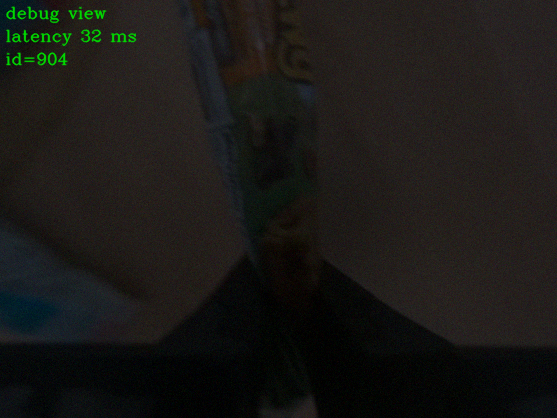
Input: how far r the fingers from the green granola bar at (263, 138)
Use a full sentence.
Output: Measured from the fingertips, the green granola bar at (263, 138) is 1.9 in away.
